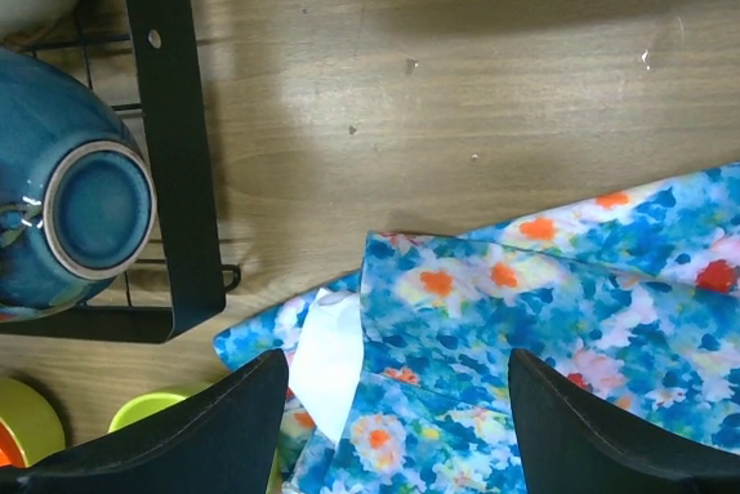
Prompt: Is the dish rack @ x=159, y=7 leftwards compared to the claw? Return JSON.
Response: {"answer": true}

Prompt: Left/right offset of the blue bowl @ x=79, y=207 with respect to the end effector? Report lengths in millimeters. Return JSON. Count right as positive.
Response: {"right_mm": -141}

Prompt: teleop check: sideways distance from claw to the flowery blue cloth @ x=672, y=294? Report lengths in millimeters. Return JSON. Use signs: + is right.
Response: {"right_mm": 137}

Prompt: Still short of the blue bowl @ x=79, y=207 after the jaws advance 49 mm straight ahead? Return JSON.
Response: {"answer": true}

